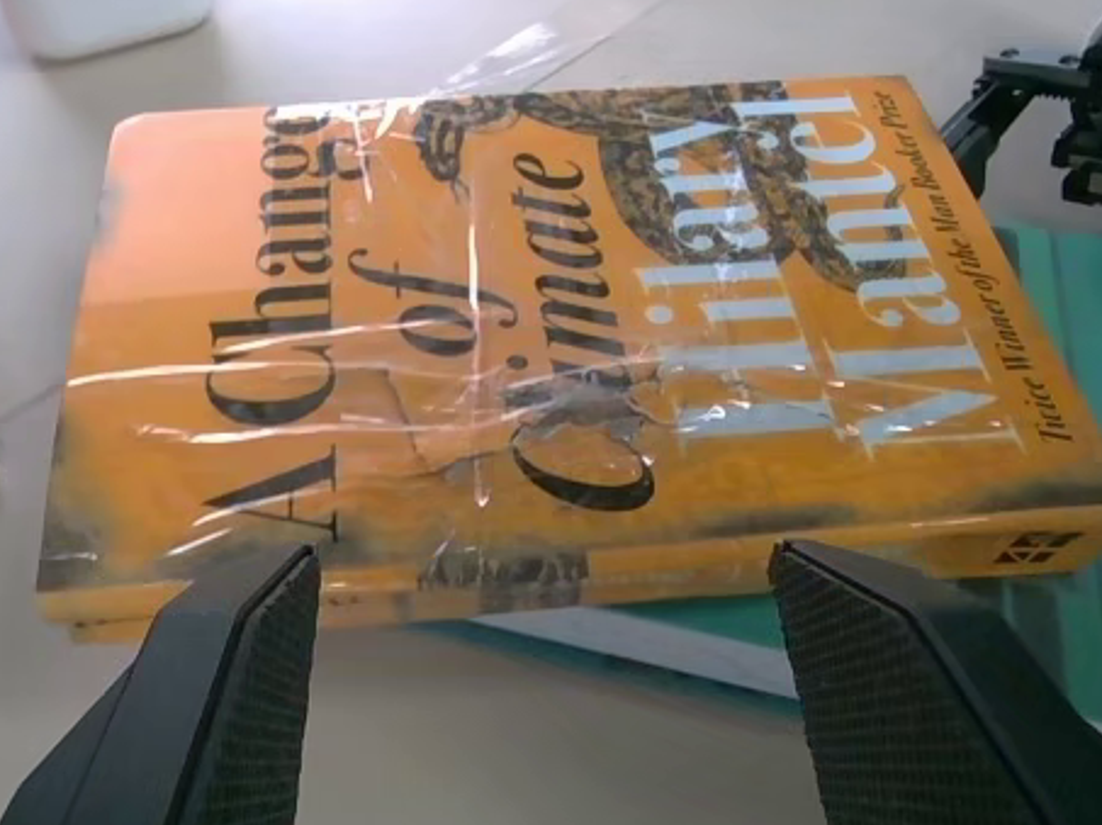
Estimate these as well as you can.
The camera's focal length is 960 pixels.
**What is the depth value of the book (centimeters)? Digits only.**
24.6

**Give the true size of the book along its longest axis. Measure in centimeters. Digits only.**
24.6

